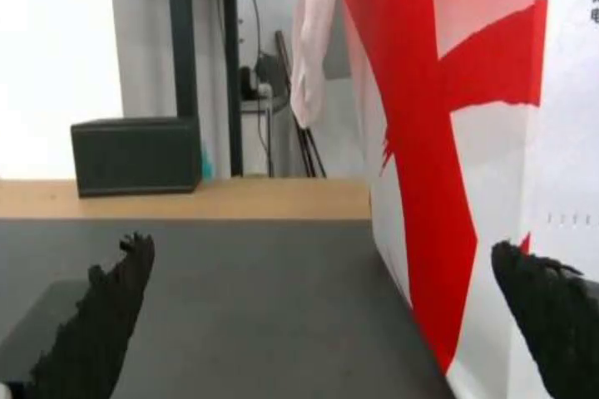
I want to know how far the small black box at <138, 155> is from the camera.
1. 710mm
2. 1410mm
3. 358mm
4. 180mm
1.
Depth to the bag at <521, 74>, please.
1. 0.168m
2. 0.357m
1.
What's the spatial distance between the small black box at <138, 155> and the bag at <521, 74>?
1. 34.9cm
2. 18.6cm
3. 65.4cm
3.
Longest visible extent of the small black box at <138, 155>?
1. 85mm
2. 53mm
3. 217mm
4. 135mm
3.
